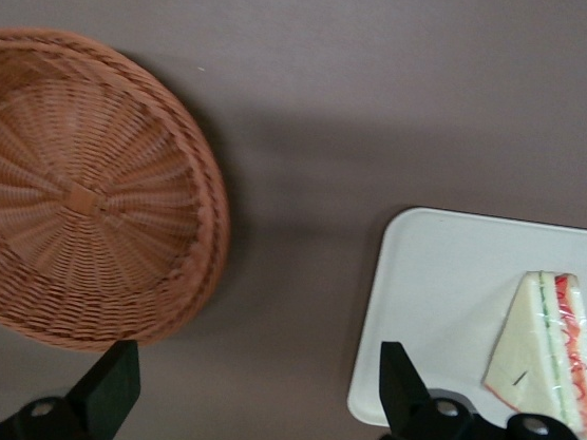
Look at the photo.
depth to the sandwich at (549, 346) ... 15 inches
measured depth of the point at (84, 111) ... 14 inches
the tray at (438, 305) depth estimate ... 16 inches
